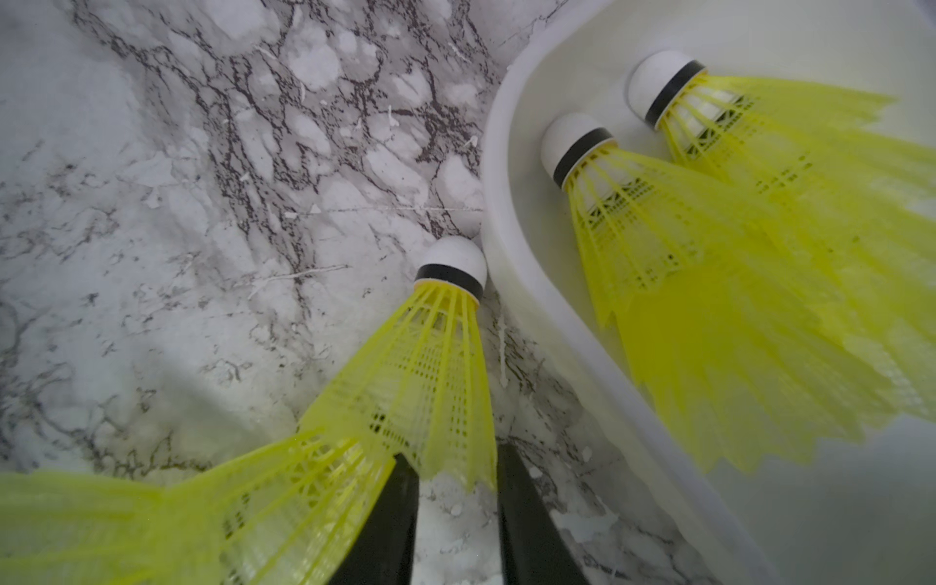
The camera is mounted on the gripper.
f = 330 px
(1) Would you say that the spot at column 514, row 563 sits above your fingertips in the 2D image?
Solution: No.
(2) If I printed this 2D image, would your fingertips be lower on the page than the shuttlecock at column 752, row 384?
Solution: Yes.
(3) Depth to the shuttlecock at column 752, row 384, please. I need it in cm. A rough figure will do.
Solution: From the viewpoint of this photo, the shuttlecock at column 752, row 384 is 10 cm away.
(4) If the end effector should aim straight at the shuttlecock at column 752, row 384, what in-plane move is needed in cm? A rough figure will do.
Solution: The in-plane displacement between the gripper axis and the shuttlecock at column 752, row 384 amounts to 9 cm right and 2 cm up.
